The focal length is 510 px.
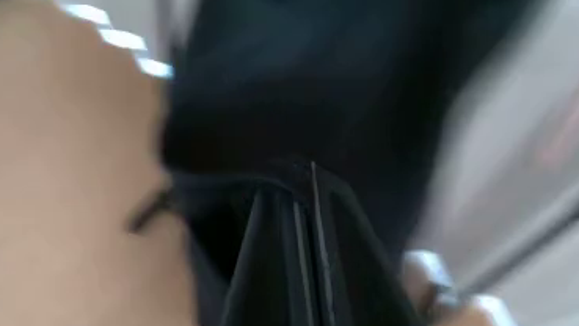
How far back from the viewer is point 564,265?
3.719 ft

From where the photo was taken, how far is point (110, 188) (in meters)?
1.47

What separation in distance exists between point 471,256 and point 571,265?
0.21 metres

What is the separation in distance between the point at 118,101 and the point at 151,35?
244 millimetres

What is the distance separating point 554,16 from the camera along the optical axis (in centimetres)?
74.0

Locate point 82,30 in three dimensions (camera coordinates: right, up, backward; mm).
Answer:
(-728, 464, -1807)

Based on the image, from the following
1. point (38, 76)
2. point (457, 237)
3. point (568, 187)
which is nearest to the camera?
point (568, 187)

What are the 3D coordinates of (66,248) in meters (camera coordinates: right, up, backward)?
(-0.607, -0.232, -1.354)

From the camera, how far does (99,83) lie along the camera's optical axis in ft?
5.54

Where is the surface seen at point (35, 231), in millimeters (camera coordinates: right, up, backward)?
(-700, -187, -1366)

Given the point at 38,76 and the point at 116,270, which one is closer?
the point at 116,270

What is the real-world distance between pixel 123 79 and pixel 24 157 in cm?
41.5

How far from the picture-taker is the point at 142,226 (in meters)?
1.42

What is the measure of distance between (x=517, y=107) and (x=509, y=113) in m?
0.02

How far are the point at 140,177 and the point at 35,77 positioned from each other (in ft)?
1.73

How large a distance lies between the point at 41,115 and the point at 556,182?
4.653 ft

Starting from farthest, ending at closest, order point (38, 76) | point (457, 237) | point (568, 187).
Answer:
point (38, 76)
point (457, 237)
point (568, 187)

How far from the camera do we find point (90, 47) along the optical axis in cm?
177.1

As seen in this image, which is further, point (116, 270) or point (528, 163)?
point (116, 270)

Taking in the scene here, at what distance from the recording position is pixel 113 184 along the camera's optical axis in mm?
1483

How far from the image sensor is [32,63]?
1693 millimetres

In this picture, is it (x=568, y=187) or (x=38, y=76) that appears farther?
(x=38, y=76)

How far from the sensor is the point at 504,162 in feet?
3.43
